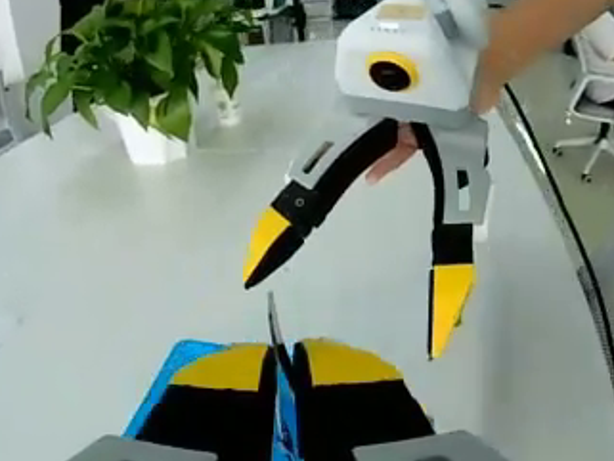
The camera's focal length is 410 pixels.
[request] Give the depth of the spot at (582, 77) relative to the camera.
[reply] Roughly 156.8 centimetres.
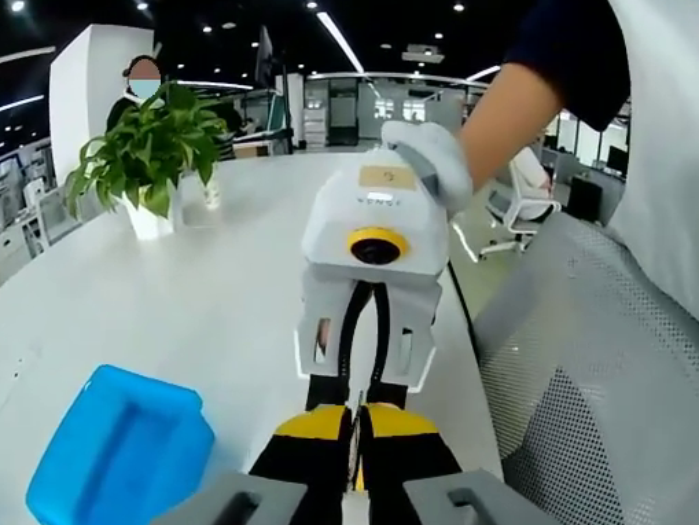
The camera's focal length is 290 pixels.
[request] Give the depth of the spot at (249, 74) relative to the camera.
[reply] Roughly 439.4 centimetres.
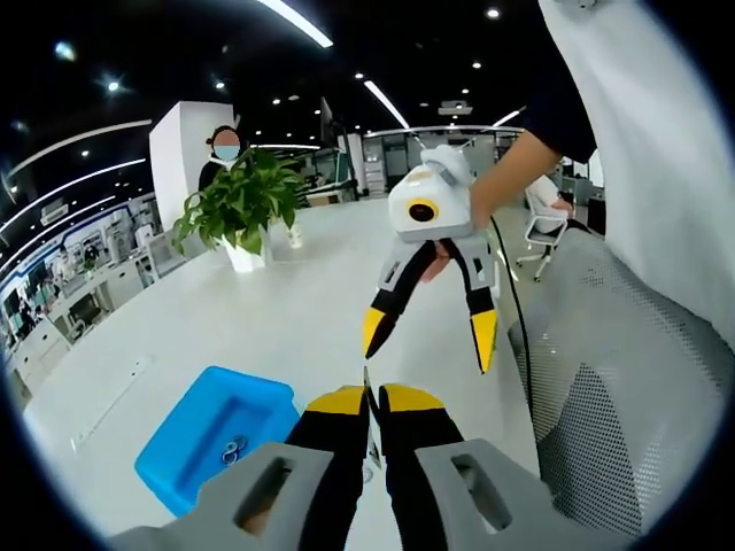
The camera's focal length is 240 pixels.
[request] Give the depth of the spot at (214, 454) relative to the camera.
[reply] Roughly 15.9 centimetres.
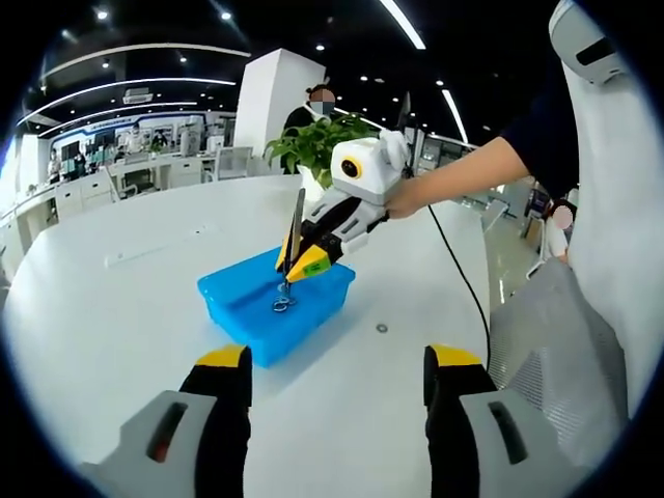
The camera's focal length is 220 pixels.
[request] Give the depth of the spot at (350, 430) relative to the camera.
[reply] Roughly 14.5 centimetres.
